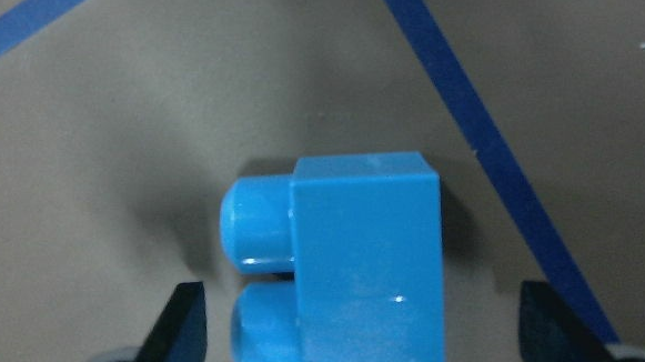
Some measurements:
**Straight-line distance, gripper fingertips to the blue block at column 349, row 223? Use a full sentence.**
From the fingertips, the distance to the blue block at column 349, row 223 comes to 4.3 cm.

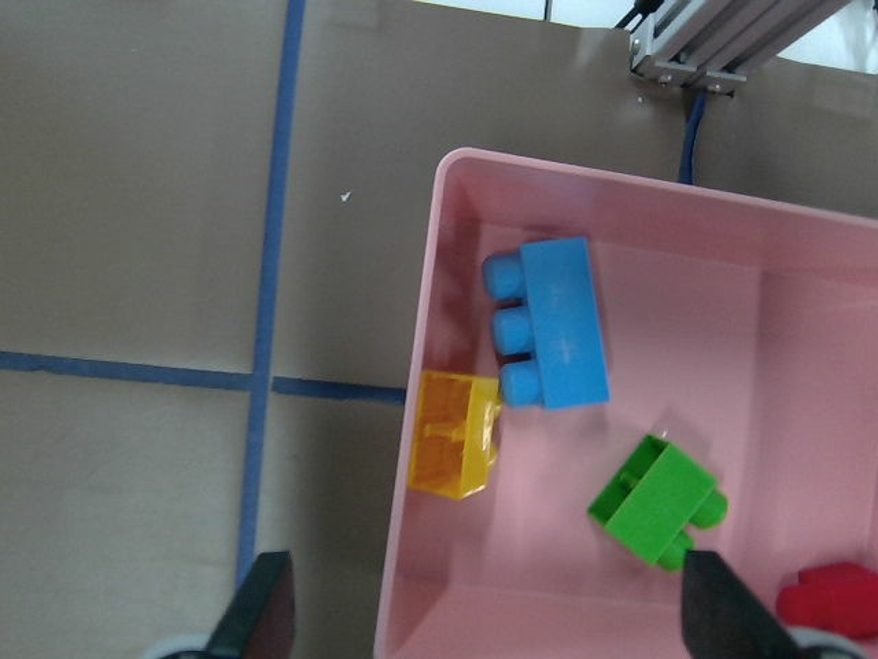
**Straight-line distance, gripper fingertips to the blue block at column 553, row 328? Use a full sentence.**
From the fingertips, the distance to the blue block at column 553, row 328 comes to 20.6 cm.

